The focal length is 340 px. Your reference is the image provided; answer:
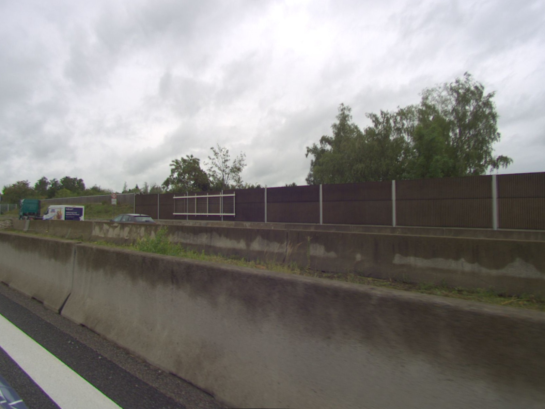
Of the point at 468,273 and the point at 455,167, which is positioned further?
the point at 455,167

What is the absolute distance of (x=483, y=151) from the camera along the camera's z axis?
3510 cm

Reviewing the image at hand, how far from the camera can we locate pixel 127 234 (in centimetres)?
1442

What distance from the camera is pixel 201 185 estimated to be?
5523 cm

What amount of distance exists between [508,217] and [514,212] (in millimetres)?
436

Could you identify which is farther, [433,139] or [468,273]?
[433,139]

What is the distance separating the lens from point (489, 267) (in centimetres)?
636

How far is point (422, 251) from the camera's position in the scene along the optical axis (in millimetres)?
7077

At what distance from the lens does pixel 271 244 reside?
376 inches

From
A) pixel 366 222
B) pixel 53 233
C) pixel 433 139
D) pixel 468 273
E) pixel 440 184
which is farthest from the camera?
pixel 433 139

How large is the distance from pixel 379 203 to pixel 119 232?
18149 millimetres

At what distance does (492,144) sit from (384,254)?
35.9 metres

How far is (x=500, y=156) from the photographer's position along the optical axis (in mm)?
35417

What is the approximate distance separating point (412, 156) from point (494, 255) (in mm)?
38013

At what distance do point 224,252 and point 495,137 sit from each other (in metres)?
36.6

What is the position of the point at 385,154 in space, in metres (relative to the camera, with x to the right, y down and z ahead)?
(11.51, -4.94, 35.45)

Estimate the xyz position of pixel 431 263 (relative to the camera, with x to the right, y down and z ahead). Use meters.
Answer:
(3.16, 1.15, 6.95)

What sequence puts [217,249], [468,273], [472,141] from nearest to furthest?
[468,273]
[217,249]
[472,141]

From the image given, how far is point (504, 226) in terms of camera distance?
20.8 m

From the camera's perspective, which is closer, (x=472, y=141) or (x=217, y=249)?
(x=217, y=249)

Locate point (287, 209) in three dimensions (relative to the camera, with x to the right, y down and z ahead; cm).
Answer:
(136, 47, 3052)

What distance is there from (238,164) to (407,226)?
1531 inches

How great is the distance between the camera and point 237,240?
10.4 m
